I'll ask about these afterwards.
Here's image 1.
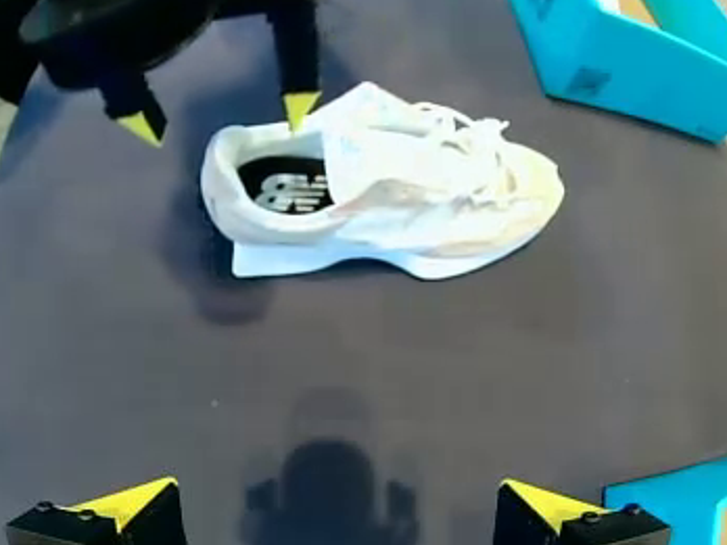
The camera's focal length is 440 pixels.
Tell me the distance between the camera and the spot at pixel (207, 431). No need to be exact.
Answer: 308 millimetres
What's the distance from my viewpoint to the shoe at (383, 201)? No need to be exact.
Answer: 276 millimetres
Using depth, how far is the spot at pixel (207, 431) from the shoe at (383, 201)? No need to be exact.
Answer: 215 millimetres
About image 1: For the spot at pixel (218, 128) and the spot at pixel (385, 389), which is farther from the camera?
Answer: The spot at pixel (218, 128)
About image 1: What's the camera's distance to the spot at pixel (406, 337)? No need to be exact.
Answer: 344 millimetres
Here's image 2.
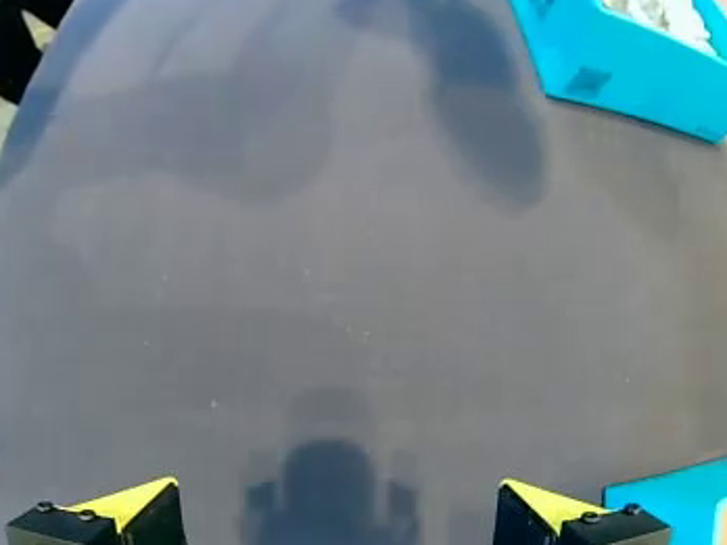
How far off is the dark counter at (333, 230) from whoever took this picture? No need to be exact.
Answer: 370 millimetres
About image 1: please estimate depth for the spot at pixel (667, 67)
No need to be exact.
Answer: 359 millimetres
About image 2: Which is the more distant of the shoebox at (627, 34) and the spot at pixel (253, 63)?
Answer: The spot at pixel (253, 63)
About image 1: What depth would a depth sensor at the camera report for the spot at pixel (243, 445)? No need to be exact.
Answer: 307 millimetres
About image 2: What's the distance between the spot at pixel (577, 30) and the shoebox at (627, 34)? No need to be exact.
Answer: 53 millimetres
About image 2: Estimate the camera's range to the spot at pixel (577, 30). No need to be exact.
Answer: 358 millimetres
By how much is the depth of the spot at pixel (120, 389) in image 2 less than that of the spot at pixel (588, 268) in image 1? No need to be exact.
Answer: 64 millimetres
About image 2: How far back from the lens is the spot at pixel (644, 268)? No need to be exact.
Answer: 383 millimetres
